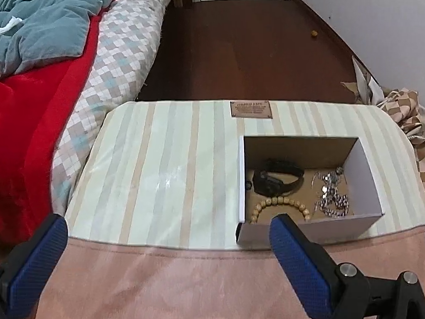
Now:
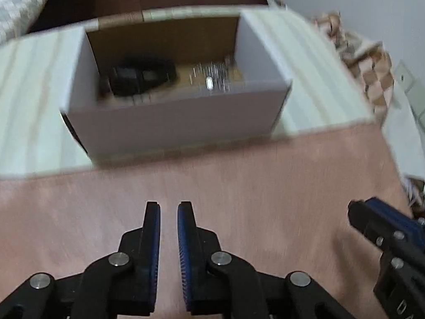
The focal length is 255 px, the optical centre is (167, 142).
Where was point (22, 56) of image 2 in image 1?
[159, 125]
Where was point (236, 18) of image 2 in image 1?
[353, 140]
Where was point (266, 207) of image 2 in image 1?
hidden
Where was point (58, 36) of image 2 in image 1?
[193, 111]
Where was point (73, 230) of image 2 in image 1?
[220, 296]
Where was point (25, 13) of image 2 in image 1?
[144, 65]
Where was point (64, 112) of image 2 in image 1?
[240, 221]
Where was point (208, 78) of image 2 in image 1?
[324, 186]
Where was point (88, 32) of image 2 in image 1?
[244, 136]
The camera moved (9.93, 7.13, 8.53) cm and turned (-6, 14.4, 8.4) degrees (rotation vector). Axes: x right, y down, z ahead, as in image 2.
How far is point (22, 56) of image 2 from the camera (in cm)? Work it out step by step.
Same point in image 1: (159, 125)
Lens distortion: too large to triangulate
Depth ≈ 34.6 cm
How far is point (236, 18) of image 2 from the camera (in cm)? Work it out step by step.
Same point in image 1: (353, 140)
Lens distortion: too large to triangulate
Depth ≈ 25.3 cm
